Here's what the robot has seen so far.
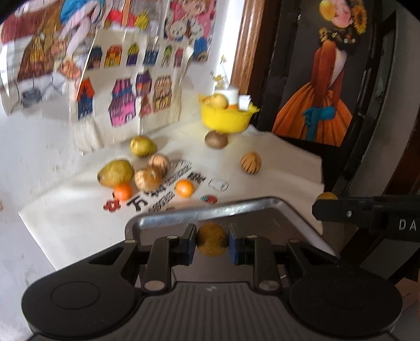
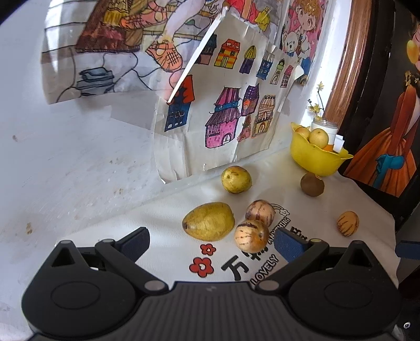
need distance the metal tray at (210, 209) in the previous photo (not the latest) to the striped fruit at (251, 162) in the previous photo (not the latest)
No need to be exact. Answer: My estimate is 18 cm.
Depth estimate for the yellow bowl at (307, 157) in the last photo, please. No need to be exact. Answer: It's about 50 cm away.
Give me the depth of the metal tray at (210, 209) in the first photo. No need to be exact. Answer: 33 cm.
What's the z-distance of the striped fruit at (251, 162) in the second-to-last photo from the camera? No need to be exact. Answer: Somewhere near 44 cm.
